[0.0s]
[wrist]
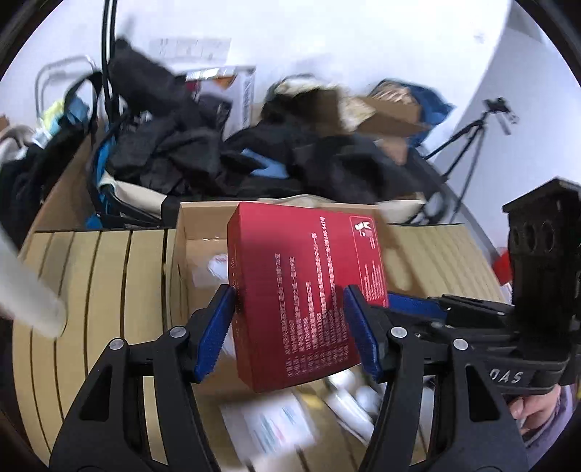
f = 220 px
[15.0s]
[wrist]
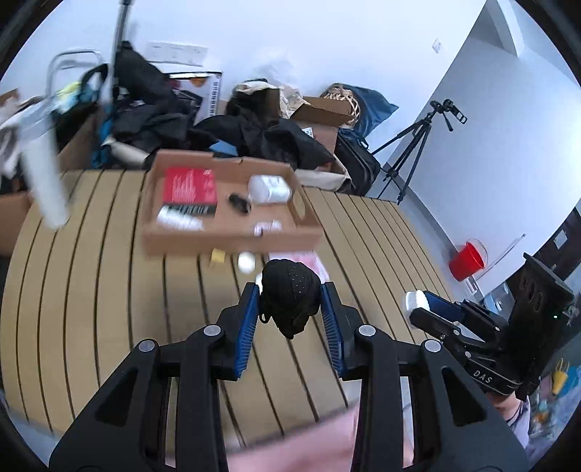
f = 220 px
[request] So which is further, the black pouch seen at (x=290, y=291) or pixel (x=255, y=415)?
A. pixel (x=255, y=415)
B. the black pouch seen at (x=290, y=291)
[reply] A
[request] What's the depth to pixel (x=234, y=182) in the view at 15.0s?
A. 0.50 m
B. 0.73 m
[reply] A
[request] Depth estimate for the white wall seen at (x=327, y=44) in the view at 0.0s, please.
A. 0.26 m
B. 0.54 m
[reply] B
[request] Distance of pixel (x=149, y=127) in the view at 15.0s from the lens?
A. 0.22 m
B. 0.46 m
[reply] B
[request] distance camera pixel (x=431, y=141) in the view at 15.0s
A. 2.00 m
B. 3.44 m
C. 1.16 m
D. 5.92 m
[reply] A
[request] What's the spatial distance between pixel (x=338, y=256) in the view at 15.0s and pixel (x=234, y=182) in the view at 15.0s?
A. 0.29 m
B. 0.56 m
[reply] A
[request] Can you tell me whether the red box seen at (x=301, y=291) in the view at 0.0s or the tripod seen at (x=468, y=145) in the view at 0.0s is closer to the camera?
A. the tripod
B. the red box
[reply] B
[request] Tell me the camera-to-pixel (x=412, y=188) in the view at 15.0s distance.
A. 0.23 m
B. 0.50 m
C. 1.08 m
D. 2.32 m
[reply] D
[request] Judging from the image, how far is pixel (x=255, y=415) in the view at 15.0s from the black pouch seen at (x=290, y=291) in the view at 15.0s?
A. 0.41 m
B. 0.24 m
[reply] B
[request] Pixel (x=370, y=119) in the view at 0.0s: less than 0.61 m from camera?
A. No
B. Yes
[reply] B
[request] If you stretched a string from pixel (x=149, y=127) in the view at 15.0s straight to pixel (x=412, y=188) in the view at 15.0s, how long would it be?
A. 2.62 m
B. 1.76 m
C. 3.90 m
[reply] A
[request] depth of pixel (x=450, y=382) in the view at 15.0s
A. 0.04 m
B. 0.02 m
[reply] A
